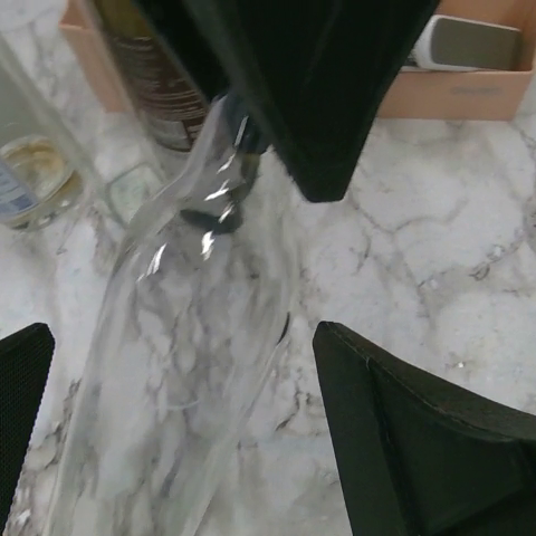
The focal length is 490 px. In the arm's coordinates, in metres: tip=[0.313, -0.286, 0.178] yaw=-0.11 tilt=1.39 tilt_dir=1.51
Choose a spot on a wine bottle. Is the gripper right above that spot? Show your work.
Wine bottle: at (166, 95)
Going straight down, the gripper lands at: (262, 434)
Error right in the image ≈ -0.019 m
Error up in the image ≈ 0.142 m
Image right, in the arm's axes = (cos(yaw), sin(yaw)) = (cos(-0.11), sin(-0.11)) = (0.994, -0.110)
Image up, in the arm's axes = (-sin(yaw), cos(yaw)) = (0.110, 0.994)
Move = error right · image right + error up · image up = -0.019 · (0.994, -0.110) + 0.142 · (0.110, 0.994) = (-0.003, 0.143) m
Goal = tip + move = (0.313, -0.286) + (-0.003, 0.143) = (0.310, -0.143) m
Length of the move = √((-0.003)² + 0.143²) = 0.143 m
Lined up (within 0.02 m)? 0.143 ≥ 0.02, so no
